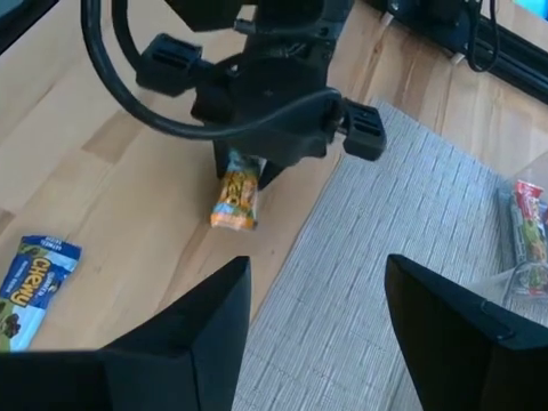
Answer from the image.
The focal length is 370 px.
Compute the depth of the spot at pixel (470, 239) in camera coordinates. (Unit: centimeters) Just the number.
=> 37.9
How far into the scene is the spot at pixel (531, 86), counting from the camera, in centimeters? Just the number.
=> 49.0
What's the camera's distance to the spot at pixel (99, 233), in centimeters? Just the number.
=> 28.9
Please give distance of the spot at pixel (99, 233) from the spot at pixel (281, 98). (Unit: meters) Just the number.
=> 0.181
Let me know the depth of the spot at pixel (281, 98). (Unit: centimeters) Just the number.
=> 20.8
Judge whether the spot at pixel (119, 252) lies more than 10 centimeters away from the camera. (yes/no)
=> yes
